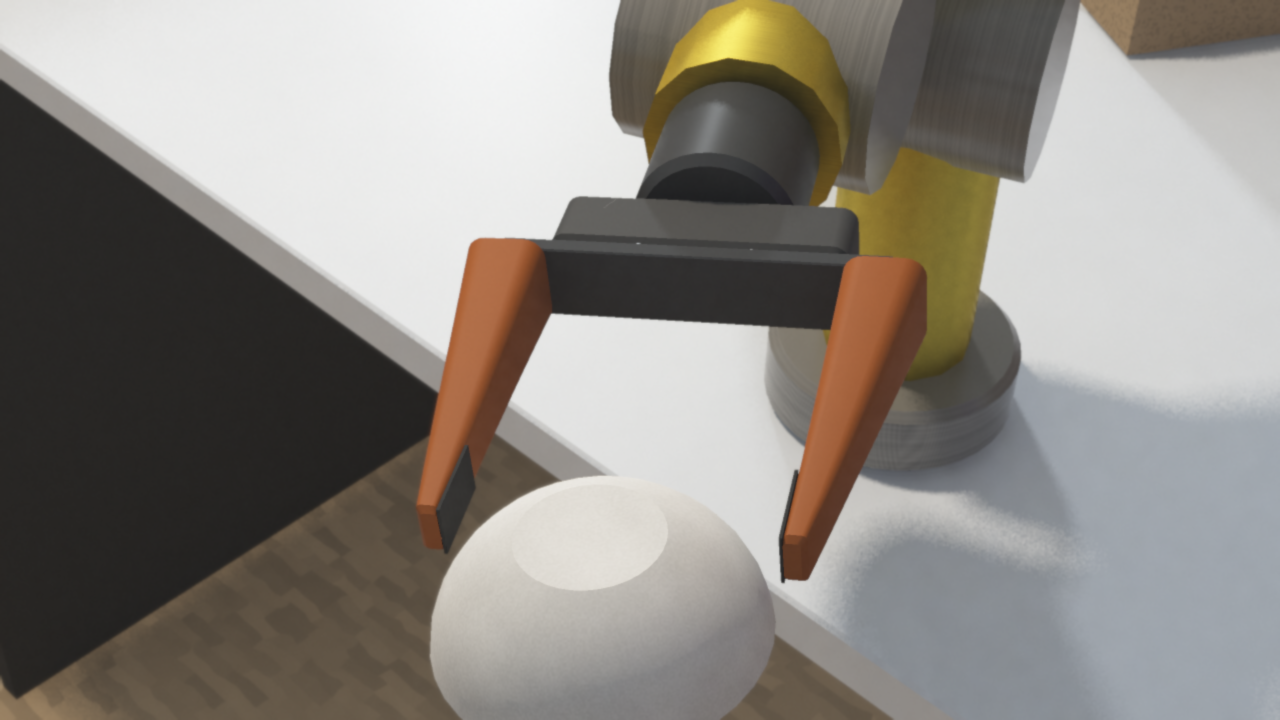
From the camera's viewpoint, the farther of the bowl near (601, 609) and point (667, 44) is point (667, 44).
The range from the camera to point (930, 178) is 77 cm.
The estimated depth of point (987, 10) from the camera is 73 cm.
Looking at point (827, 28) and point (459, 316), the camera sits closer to point (459, 316).
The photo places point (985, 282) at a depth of 95 cm.
